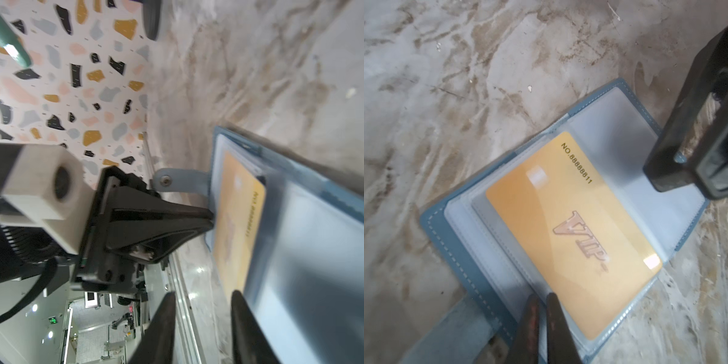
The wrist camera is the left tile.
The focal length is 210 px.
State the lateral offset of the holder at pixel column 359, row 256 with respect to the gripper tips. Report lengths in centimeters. right by 5.1 centimeters
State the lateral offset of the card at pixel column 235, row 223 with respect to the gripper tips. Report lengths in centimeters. right by 2.1 centimeters
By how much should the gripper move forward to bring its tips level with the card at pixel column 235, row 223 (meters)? 0.041 meters
